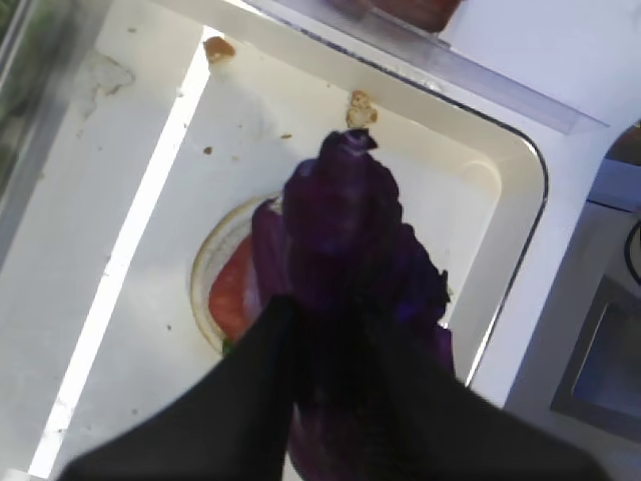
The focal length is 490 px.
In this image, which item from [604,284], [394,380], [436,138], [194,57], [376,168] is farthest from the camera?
[604,284]

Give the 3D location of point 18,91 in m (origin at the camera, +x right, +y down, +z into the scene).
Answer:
(-0.122, -0.050, 0.199)

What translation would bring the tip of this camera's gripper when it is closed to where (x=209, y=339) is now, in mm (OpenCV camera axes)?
(-54, 29, 111)

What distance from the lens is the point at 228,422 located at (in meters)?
0.066

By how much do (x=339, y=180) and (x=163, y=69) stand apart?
151 millimetres

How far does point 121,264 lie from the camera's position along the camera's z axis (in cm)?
22.7

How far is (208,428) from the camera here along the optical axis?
64 millimetres

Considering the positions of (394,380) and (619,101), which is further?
(619,101)

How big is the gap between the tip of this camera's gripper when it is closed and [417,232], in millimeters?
138

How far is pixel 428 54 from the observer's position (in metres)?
0.237

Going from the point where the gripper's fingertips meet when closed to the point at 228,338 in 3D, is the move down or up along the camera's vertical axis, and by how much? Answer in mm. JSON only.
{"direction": "down", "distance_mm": 27}

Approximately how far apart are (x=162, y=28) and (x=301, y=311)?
17.1cm

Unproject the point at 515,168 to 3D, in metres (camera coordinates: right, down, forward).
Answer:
(0.096, -0.024, 0.244)

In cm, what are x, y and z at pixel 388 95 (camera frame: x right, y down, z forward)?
(3.2, -5.8, 23.3)

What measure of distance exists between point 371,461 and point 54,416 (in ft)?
0.626

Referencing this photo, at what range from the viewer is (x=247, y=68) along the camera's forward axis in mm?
230

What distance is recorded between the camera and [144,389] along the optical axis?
0.766 ft

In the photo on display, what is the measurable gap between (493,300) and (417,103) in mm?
101

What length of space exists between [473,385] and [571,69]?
0.556ft

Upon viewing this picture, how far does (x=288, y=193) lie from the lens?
112mm

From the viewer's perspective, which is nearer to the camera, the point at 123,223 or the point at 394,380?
the point at 394,380

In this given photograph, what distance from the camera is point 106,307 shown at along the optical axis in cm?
22.7

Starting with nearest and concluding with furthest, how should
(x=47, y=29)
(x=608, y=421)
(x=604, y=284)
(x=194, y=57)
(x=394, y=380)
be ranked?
1. (x=394, y=380)
2. (x=47, y=29)
3. (x=194, y=57)
4. (x=608, y=421)
5. (x=604, y=284)

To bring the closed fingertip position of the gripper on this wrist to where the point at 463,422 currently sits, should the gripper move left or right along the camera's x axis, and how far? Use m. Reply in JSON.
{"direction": "right", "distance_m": 0.018}

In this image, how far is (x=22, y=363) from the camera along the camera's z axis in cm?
22.4

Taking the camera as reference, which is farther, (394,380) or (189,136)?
(189,136)
